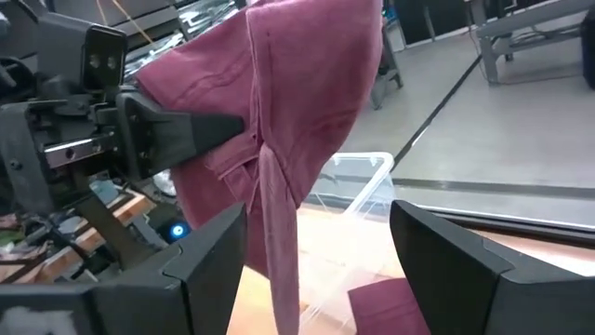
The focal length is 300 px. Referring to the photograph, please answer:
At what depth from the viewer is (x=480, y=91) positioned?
2.742 meters

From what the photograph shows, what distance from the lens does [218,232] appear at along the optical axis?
0.258ft

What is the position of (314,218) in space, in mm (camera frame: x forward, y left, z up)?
(719, -43, -122)

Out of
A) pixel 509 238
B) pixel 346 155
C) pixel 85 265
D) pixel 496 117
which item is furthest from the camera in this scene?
pixel 496 117

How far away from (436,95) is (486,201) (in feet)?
5.790

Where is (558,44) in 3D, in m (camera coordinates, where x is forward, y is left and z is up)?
(2.763, -2.418, 1.130)

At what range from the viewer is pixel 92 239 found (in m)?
1.385

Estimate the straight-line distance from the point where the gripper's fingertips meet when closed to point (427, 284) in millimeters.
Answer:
39

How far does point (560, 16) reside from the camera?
7.281 feet

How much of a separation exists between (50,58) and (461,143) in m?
2.438

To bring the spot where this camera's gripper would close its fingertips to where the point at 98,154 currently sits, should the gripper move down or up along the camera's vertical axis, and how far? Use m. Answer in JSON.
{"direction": "up", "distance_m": 0.026}

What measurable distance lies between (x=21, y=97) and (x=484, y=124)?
8.690ft

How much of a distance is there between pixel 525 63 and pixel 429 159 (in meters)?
1.555

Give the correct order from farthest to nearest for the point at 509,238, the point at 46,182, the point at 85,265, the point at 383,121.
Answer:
the point at 383,121 → the point at 85,265 → the point at 509,238 → the point at 46,182

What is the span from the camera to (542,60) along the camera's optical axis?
2.685m

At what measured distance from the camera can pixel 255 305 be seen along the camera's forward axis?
56.3 centimetres

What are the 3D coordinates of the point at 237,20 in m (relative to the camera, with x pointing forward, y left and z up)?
(0.217, 0.043, 0.106)

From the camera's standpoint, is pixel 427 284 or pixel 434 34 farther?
pixel 434 34

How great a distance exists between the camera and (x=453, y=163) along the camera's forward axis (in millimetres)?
2066

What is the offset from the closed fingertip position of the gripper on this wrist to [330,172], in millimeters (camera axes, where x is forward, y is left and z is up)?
(514, -59, 6)

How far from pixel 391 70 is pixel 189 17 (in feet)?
9.904

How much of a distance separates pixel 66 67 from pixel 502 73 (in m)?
3.462

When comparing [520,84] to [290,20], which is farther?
[520,84]

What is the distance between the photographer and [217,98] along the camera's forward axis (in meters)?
0.219

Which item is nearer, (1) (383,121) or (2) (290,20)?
(2) (290,20)

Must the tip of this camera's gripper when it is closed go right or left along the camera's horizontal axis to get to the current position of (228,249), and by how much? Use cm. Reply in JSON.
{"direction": "left", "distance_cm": 2.9}

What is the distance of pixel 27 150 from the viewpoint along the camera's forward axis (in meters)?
0.149
